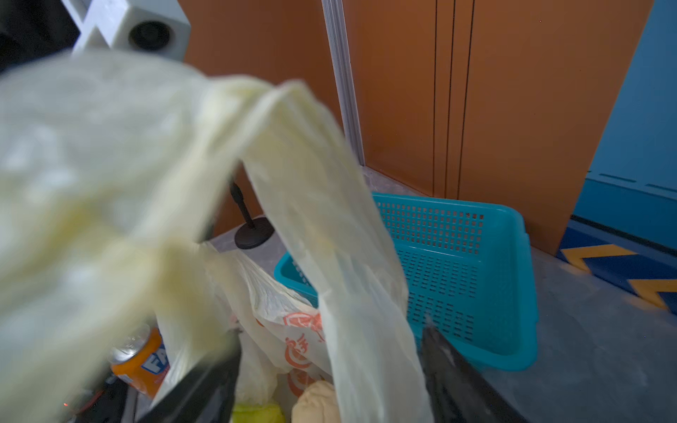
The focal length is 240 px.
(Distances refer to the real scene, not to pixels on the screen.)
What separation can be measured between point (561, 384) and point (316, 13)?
86.4 cm

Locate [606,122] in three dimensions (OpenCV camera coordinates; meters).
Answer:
(0.375, -0.106, 0.323)

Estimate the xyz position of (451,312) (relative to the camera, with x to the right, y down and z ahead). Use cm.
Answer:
(19.7, 16.2, 38.9)

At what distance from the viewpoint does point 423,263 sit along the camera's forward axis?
1.571 ft

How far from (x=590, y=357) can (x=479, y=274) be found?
6.15 inches

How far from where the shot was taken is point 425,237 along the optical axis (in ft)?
1.619

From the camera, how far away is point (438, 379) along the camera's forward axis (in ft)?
0.270

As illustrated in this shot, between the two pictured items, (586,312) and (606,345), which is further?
(586,312)

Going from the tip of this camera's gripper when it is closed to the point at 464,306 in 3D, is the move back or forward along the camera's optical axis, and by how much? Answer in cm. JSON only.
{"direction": "forward", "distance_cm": 29.7}

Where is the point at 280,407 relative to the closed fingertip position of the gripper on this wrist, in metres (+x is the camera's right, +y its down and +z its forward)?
(-0.067, 0.195, 0.216)

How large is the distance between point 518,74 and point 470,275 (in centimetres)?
32.2

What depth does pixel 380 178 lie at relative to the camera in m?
0.771

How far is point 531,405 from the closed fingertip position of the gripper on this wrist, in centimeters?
35.4

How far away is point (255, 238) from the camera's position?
2.135 feet

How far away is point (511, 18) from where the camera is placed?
356 millimetres

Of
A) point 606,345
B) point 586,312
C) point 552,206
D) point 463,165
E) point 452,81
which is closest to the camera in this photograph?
point 606,345

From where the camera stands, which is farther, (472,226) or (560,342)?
(472,226)

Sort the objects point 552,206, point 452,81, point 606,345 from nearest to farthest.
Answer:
1. point 606,345
2. point 552,206
3. point 452,81

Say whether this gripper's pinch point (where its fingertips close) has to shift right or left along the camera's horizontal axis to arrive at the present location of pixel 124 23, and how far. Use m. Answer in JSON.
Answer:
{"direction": "left", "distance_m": 0.096}

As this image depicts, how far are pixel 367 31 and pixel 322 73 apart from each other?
0.568ft

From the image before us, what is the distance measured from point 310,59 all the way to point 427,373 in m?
0.774

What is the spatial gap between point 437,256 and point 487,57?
345 mm

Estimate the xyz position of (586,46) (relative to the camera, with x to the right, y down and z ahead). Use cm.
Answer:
(33.2, -19.3, 30.7)

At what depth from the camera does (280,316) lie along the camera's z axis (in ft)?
0.789

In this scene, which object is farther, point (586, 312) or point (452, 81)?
point (452, 81)

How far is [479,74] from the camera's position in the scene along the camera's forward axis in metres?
0.425

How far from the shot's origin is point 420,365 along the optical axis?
0.103 metres
